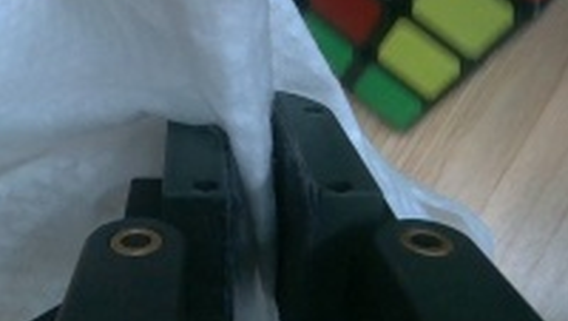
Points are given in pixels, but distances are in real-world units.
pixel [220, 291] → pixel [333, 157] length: 2.1 cm.
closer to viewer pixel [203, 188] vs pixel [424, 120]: Pixel [203, 188].
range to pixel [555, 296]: 14.9 cm.
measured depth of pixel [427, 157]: 15.3 cm.
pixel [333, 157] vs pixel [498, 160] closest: Pixel [333, 157].
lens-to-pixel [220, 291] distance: 6.8 cm.
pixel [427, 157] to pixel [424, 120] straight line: 0.9 cm.
